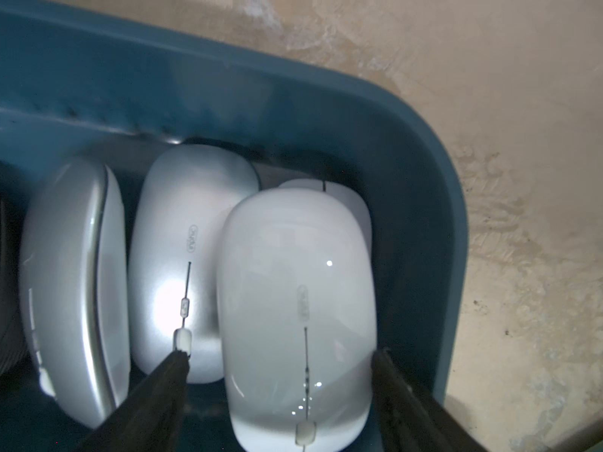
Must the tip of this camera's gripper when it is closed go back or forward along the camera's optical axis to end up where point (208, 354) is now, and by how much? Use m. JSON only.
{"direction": "forward", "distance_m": 0.019}

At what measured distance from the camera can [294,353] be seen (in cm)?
8.9

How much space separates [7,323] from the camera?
10.1 cm

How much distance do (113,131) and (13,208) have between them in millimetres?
55

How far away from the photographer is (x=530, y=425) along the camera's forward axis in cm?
18.2

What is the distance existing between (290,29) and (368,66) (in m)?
0.049

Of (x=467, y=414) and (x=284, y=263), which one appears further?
(x=467, y=414)

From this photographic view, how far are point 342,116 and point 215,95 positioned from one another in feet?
0.148

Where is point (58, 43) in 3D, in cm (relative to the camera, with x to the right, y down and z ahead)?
(-7.5, -5.2, 7.1)

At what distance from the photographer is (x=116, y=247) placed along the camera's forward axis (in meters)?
0.097

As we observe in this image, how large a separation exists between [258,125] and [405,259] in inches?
3.09

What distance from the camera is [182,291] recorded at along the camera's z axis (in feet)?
0.354

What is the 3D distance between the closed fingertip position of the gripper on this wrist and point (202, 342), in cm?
4.1

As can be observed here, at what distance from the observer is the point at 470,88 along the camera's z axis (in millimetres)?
162

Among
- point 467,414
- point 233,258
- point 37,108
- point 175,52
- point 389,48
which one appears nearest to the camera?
point 175,52

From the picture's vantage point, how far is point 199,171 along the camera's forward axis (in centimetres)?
11.4

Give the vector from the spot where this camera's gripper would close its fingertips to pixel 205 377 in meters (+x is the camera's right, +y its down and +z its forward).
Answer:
(-0.039, 0.018, 0.024)

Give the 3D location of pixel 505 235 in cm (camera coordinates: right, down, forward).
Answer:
(12.7, 0.6, 17.1)

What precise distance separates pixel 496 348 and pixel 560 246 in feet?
0.245

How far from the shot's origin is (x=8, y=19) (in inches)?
2.52

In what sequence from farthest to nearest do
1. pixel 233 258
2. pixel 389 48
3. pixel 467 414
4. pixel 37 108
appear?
pixel 467 414
pixel 389 48
pixel 37 108
pixel 233 258

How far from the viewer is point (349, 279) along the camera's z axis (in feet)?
0.305

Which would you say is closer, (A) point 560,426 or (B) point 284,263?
(B) point 284,263

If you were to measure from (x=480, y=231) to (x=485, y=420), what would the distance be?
11.5cm

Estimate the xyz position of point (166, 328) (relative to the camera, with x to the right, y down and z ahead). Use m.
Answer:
(-0.060, 0.042, 0.109)

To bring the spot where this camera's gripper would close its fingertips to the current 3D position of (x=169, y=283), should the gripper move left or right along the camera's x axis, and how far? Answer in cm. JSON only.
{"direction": "left", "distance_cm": 5.0}
